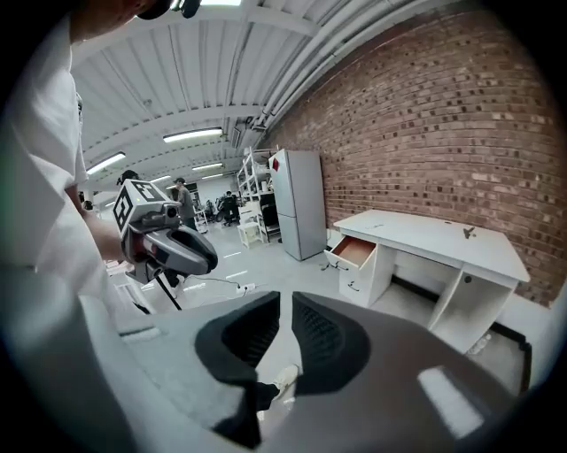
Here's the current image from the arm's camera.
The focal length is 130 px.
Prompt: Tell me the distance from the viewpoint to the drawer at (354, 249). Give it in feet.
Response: The camera is 3.3 feet from the drawer at (354, 249).

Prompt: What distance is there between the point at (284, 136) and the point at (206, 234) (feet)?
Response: Estimated: 12.4 feet.

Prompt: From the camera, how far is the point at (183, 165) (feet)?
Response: Somewhere near 14.1 feet.

